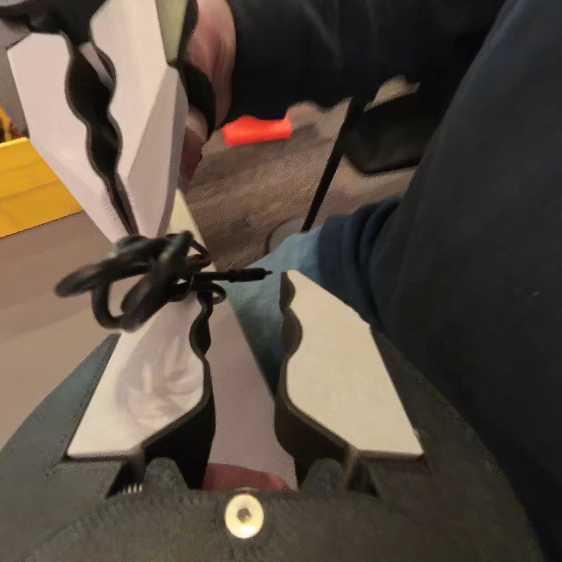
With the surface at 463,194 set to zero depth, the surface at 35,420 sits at -165 millimeters.
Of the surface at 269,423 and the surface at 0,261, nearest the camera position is the surface at 269,423.
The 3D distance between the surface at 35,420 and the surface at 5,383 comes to 269 millimeters.
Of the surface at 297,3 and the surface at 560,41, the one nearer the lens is the surface at 560,41.
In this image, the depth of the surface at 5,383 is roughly 241 millimeters.
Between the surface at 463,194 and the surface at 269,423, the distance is 221 millimeters.
